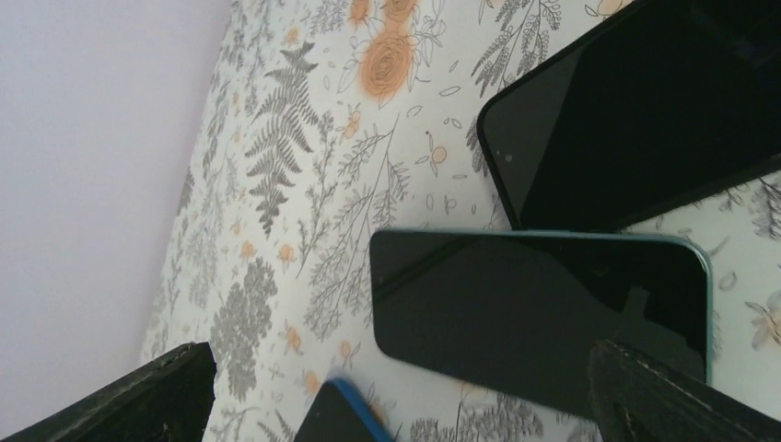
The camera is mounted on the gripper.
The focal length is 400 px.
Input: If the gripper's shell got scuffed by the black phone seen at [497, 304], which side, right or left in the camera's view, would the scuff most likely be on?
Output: Right.
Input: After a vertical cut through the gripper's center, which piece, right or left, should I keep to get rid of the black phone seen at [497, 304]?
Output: Left.
